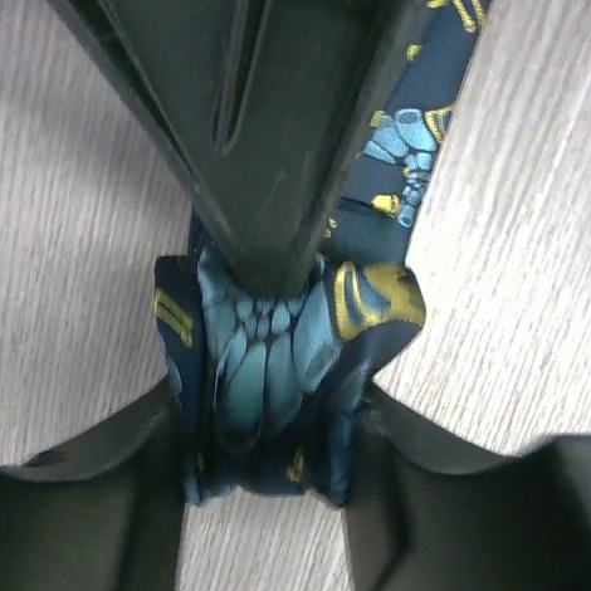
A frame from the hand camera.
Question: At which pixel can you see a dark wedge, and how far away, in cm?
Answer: (269, 165), 8.7 centimetres

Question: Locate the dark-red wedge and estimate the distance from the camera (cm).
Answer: The camera can't see the dark-red wedge from here.

